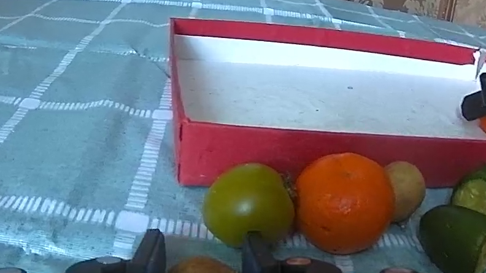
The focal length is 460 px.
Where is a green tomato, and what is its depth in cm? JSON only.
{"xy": [246, 199], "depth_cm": 16.8}
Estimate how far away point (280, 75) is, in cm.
35.4
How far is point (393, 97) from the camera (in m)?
0.340
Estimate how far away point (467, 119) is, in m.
0.292
